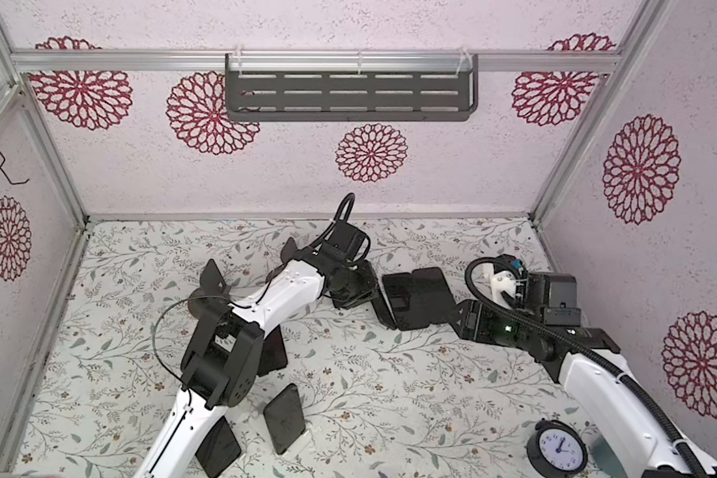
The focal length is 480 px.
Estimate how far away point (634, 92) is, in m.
0.964
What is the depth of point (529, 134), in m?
1.111
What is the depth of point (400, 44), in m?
0.948
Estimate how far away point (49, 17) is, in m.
0.897
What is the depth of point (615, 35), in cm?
93.3
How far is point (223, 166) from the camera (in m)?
1.174
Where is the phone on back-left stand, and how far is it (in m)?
(424, 290), 1.118 m
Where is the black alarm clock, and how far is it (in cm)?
(553, 449), 84.0 cm
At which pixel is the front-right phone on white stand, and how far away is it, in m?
(285, 421), 0.924 m
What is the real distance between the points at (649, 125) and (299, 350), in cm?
79.7
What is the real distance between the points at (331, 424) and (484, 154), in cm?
72.5
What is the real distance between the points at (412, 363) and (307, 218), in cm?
46.4
